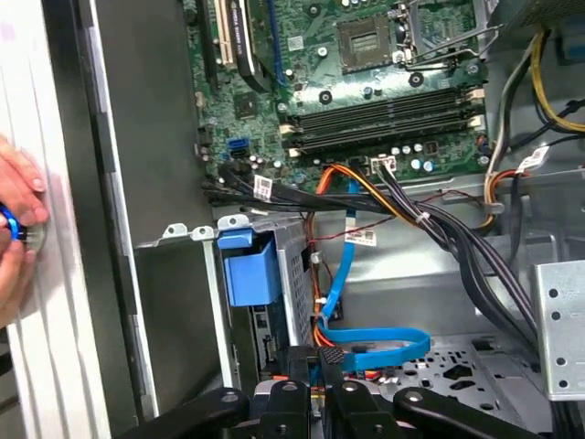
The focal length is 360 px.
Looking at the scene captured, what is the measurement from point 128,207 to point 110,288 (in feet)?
0.144

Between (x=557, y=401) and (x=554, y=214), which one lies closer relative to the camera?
(x=557, y=401)

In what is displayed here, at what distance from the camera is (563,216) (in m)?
0.190

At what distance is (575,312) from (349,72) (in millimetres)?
236

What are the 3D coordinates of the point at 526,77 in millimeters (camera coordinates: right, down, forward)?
(183, -113, 278)

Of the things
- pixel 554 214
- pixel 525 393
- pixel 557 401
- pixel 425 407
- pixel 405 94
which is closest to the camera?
pixel 425 407

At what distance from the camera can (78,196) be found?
18.8 centimetres

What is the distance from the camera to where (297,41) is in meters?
0.314

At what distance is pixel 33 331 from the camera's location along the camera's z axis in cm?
42.1

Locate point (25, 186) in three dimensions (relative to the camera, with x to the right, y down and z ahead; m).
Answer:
(-0.282, -0.040, 0.381)

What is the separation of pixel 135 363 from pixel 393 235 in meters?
0.228

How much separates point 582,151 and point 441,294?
155mm

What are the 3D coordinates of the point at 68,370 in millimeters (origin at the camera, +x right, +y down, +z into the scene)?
(-256, 170, 414)

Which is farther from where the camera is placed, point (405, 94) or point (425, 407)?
point (405, 94)

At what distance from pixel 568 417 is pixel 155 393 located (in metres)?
0.209

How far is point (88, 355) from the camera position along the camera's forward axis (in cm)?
40.6

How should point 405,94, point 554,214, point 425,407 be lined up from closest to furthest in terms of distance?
point 425,407 → point 554,214 → point 405,94

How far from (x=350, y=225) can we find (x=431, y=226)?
57mm

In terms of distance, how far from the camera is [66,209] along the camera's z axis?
0.401 metres

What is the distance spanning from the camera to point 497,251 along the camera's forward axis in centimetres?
23.8

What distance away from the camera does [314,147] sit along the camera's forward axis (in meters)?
0.297

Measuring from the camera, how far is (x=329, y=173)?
0.924ft

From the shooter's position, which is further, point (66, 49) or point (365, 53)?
point (365, 53)
